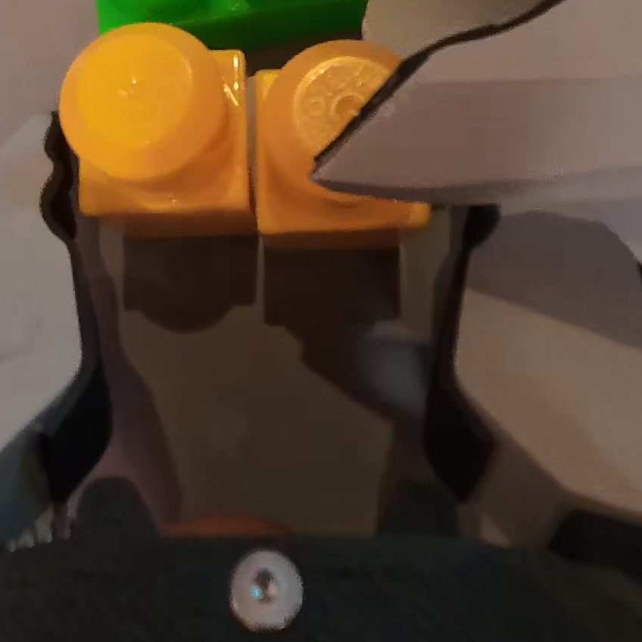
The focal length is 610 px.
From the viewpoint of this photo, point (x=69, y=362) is 7.5 cm away.
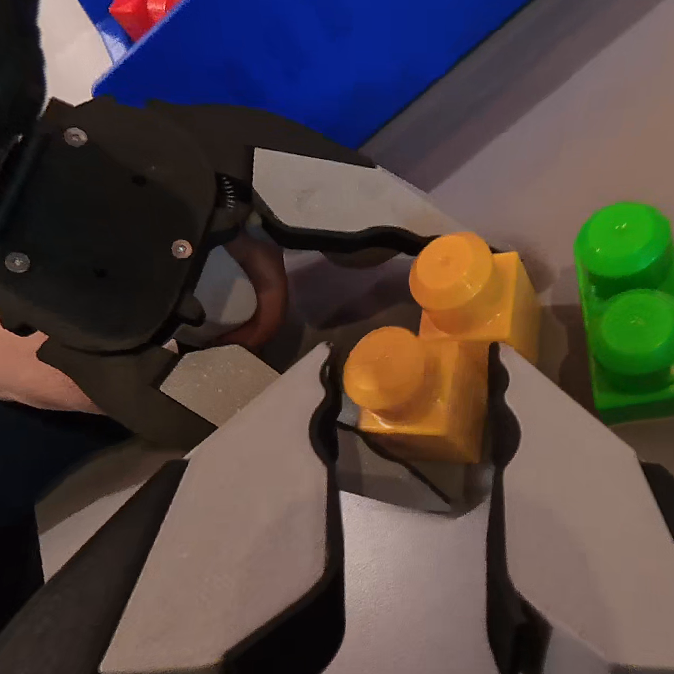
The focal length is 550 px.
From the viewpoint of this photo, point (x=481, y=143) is 25.7 cm away.
